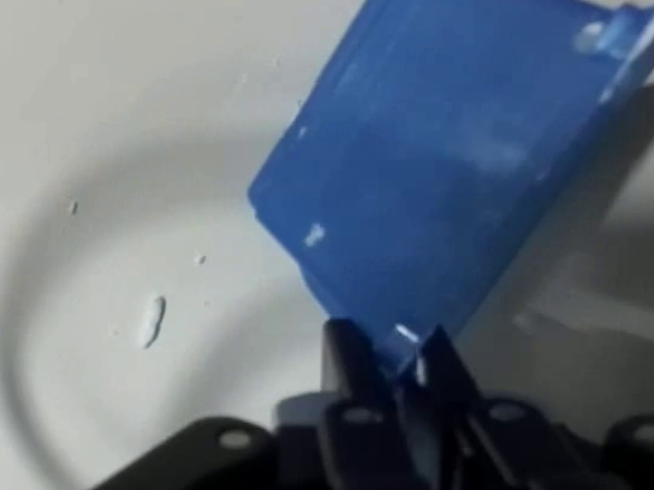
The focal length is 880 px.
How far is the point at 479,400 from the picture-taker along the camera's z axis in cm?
13.6

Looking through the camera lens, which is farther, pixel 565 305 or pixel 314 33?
pixel 565 305

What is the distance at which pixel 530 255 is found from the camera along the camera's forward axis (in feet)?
0.738

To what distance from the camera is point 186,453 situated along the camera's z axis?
11.5cm

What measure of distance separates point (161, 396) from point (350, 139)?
0.283 feet

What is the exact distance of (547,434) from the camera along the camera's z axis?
0.416ft

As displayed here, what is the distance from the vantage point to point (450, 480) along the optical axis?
138 millimetres

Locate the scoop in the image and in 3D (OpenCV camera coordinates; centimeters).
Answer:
(434,139), at (1.9, -1.9, 16.5)

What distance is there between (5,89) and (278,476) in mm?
113

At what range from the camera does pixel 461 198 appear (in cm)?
16.2

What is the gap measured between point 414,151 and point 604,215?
0.079 m

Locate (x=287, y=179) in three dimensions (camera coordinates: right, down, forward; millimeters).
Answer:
(-8, -13, 174)

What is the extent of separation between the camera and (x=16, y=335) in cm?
20.3

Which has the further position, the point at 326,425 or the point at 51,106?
the point at 51,106

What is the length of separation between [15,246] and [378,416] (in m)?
0.107

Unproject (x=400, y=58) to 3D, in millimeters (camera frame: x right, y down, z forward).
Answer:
(13, -35, 169)

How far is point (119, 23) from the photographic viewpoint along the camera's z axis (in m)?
0.189

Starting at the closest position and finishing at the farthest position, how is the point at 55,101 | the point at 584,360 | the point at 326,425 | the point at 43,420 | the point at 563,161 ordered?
the point at 326,425 < the point at 563,161 < the point at 55,101 < the point at 43,420 < the point at 584,360
